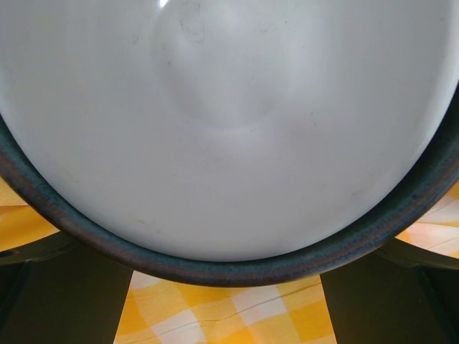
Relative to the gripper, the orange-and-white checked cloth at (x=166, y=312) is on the left.
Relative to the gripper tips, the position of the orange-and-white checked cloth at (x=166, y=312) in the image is lower.
